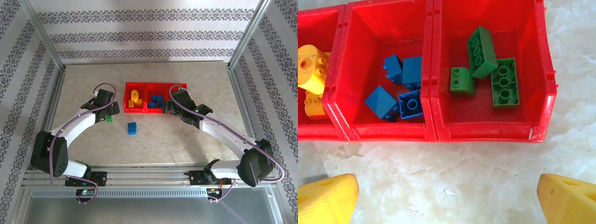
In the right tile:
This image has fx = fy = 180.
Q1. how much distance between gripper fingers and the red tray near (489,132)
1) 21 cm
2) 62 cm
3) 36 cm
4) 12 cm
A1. 4)

